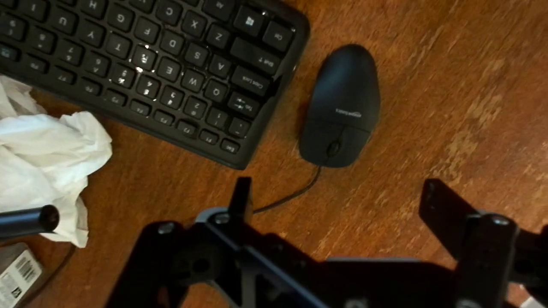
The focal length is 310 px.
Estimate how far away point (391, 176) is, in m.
0.32
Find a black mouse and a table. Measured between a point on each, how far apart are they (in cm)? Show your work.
Black mouse: at (342, 107), depth ≈ 24.9 cm
Table: at (492, 76), depth ≈ 28.4 cm
Difference across the image ≈ 14.7 cm
Depth difference = 28.4 - 24.9 = 3.5 cm
Total distance = √(difference across the image² + depth difference²) = √(14.7² + 3.5²) = 15.1 cm
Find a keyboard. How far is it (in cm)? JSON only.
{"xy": [171, 64], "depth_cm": 23.5}
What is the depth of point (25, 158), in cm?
25.9
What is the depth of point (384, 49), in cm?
26.6
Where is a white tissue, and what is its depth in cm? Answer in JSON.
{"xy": [47, 158], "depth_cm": 26.0}
